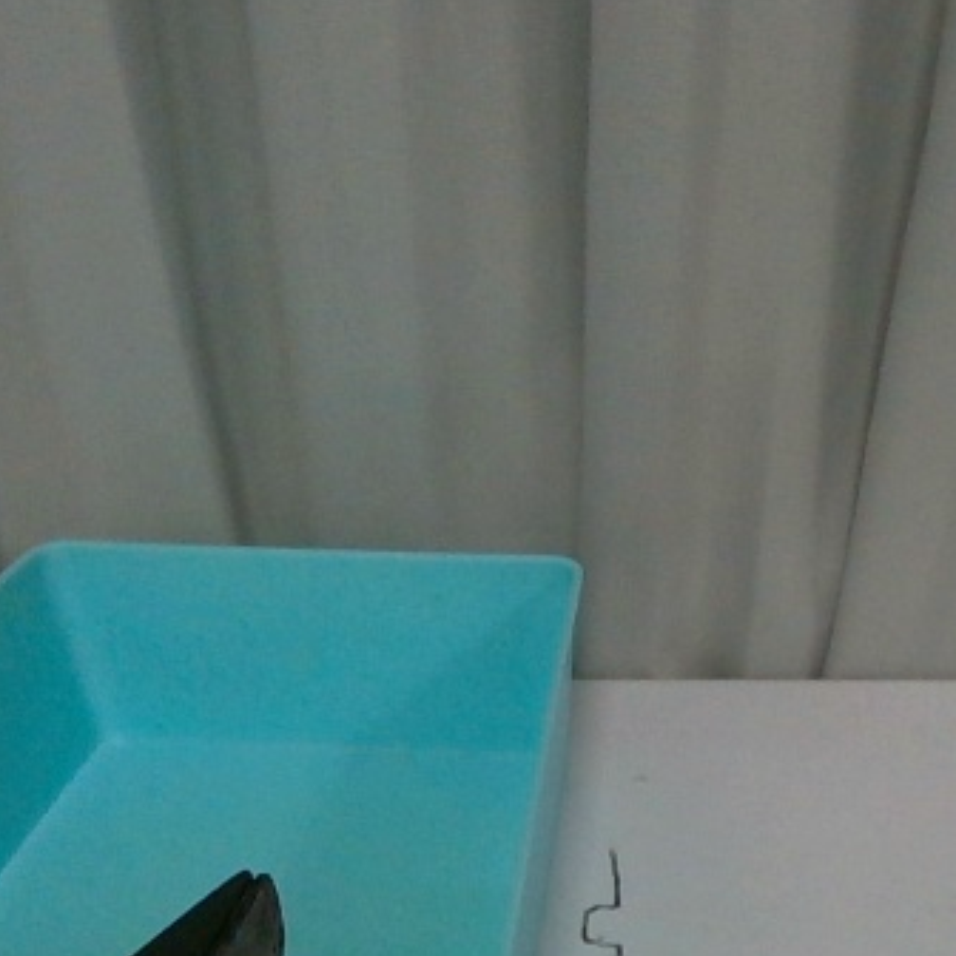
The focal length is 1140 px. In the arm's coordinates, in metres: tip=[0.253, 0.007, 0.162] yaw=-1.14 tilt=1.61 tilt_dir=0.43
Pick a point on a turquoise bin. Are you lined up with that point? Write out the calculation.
Turquoise bin: pixel (137, 826)
Spot straight below the gripper: below the image
Error right in the image ≈ -0.208 m
Error up in the image ≈ 0.318 m
Image right, in the arm's axes = (cos(yaw), sin(yaw)) = (cos(-1.14), sin(-1.14)) = (0.418, -0.909)
Image up, in the arm's axes = (-sin(yaw), cos(yaw)) = (0.909, 0.418)
Move = error right × image right + error up × image up = -0.208 × (0.418, -0.909) + 0.318 × (0.909, 0.418) = (0.202, 0.322) m
New position = tip + move = (0.253, 0.007) + (0.202, 0.322) = (0.455, 0.329) m
Length of the move = √(0.202² + 0.322²) = 0.380 m
Lined up (within 0.02 m)? 0.380 ≥ 0.02, so no
